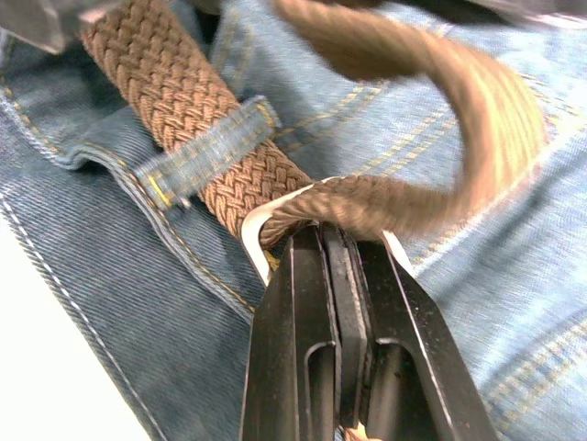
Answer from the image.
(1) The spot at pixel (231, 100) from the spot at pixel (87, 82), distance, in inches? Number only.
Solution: 2.0
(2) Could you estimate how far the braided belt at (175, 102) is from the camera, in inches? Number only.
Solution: 4.1
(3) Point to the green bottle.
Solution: No green bottle visible.
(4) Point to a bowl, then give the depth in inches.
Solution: No bowl in view.
